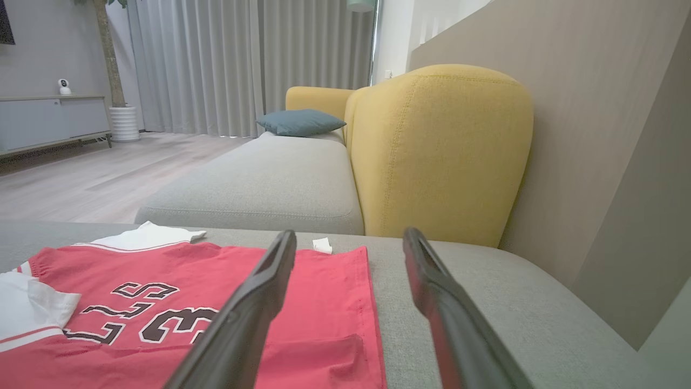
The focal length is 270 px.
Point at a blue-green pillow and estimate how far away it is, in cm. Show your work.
Pixel: (303, 122)
Edge pixels: (261, 125), (342, 120)
Apparent size = sqrt((342 - 261)^2 + (125 - 120)^2) = 81 px
Real size: about 54.1 cm
Depth = focal length * real size / apparent size = 270 * 54.1 / 81 = 180.3 cm
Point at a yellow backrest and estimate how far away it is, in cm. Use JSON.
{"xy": [440, 125], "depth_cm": 49.8}
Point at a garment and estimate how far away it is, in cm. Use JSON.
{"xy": [154, 290], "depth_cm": 28.2}
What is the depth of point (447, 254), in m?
0.441
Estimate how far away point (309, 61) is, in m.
3.312
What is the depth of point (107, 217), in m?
1.243
